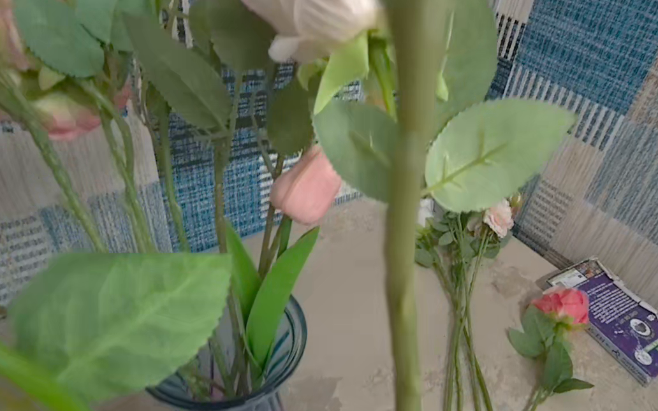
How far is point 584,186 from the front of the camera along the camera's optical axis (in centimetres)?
68.5

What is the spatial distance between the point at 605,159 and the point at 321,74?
65.0 cm

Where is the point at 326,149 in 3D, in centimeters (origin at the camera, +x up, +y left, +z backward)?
(2.1, 0.0, -18.0)

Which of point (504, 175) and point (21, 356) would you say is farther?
point (504, 175)

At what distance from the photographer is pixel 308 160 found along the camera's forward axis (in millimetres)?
251

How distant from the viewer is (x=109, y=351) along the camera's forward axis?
96 mm

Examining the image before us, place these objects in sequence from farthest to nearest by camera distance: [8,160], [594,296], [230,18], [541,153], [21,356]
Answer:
[594,296], [8,160], [230,18], [541,153], [21,356]

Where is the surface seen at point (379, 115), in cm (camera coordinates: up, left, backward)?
(3.1, -2.0, -16.5)

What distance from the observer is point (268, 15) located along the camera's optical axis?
18.7cm

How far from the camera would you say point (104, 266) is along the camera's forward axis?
10.0 centimetres

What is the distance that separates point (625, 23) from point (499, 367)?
49.4 cm

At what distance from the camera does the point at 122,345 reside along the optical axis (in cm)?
9.7

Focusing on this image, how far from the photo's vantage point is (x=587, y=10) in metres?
0.628

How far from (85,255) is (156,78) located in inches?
5.56

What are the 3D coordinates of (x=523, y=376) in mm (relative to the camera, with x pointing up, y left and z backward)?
(-210, -254, -510)

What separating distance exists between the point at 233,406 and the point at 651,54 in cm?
67.8

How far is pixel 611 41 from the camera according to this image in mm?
607

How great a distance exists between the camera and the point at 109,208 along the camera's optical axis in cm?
58.0

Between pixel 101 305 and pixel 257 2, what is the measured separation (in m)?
0.130

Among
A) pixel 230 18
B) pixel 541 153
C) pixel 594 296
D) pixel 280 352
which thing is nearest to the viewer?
pixel 541 153

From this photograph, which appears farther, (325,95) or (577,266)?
(577,266)

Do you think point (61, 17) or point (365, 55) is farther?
point (61, 17)

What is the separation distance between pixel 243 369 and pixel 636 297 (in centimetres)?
64.1
